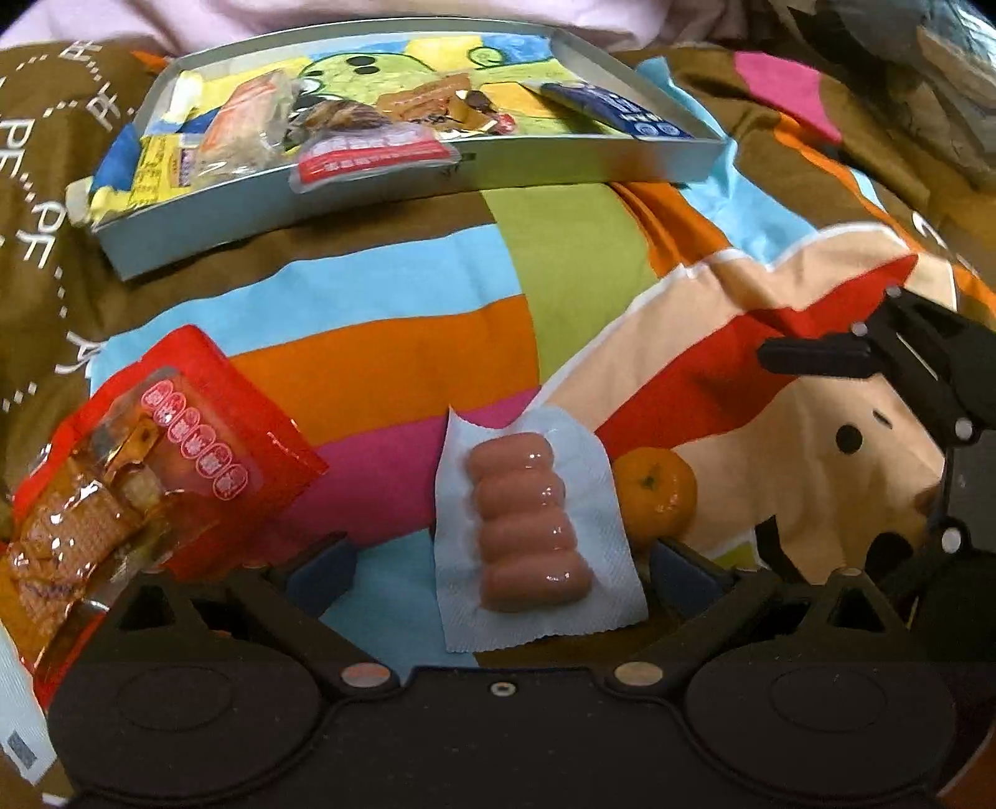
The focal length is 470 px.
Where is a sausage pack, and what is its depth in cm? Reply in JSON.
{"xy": [530, 536], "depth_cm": 14.3}
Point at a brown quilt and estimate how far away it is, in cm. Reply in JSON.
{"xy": [399, 349], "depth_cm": 17.1}
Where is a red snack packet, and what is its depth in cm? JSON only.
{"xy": [162, 461], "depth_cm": 11.8}
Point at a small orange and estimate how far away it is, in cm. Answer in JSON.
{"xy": [660, 498], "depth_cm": 14.9}
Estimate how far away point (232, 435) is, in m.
0.133
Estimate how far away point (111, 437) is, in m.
0.111
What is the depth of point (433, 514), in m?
0.157
